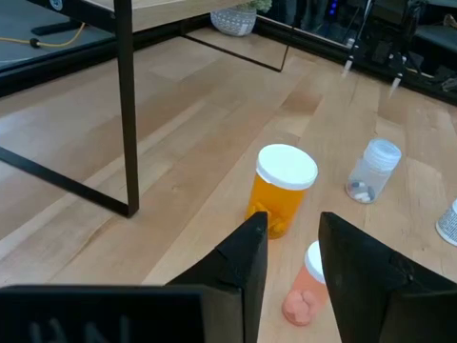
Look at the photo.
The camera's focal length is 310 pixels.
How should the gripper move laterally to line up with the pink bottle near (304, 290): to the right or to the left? Right.
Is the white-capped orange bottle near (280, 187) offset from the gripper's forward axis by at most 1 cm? No.
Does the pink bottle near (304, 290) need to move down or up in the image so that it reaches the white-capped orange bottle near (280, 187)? Up.
